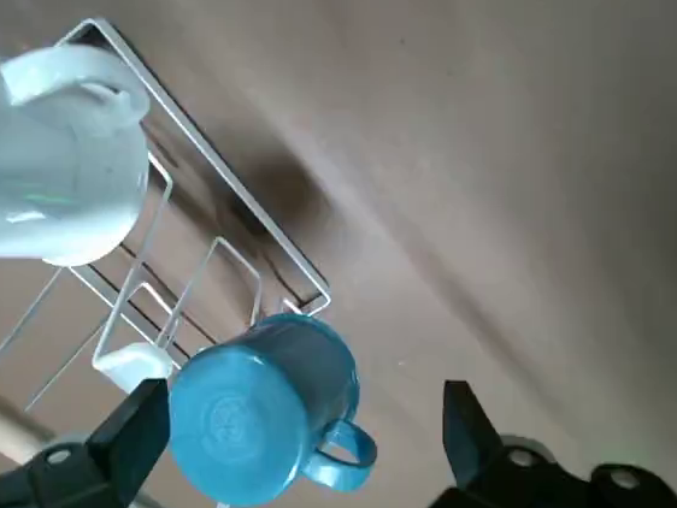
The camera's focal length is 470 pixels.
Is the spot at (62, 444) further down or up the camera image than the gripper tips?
The spot at (62, 444) is further down in the camera image.
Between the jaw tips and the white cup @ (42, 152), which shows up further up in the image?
In the image, the white cup @ (42, 152) appears further up.
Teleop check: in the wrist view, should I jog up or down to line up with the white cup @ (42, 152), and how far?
It's 7.8cm up.
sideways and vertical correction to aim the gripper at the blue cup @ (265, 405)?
That's 1.9cm to the left and 2.0cm down.
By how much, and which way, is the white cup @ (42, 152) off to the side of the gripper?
8.0cm to the left to line up with the white cup @ (42, 152).
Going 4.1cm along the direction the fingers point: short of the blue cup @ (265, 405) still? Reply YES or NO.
NO
